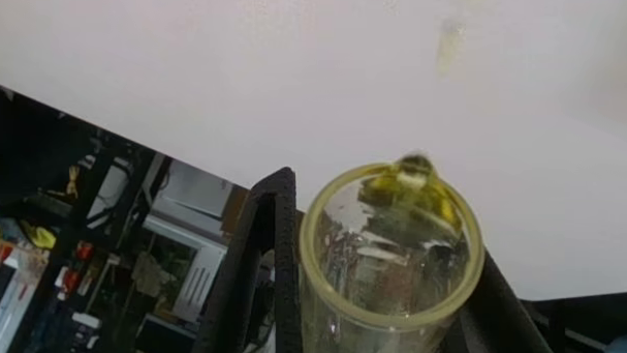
Which is closest to the camera between the spot at x=156, y=213 and the spot at x=421, y=81?
For the spot at x=156, y=213 versus the spot at x=421, y=81, closer to the camera is the spot at x=421, y=81.
The spot at x=83, y=265 vs the spot at x=458, y=170, which is nearer the lens?
Between the spot at x=83, y=265 and the spot at x=458, y=170, the lens is nearest to the spot at x=458, y=170.
Which is the more faraway one, the spot at x=614, y=234 or the spot at x=167, y=286?
Measured from the camera, the farther of the spot at x=614, y=234 and the spot at x=167, y=286 is the spot at x=167, y=286.
How far is the spot at x=597, y=223 from me, looking through this camera? [centimeters]
The distance from the camera to the spot at x=597, y=223 is 28.8 centimetres.
Between the spot at x=421, y=81 and the spot at x=614, y=234, what's the distance? [centimeters]
distance from the spot at x=421, y=81 to the spot at x=614, y=234 is roughly 12.6 centimetres
Between the spot at x=167, y=286 and the spot at x=597, y=223, what's the distance? [centimeters]
The distance of the spot at x=167, y=286 from the spot at x=597, y=223 is about 291.7 centimetres.
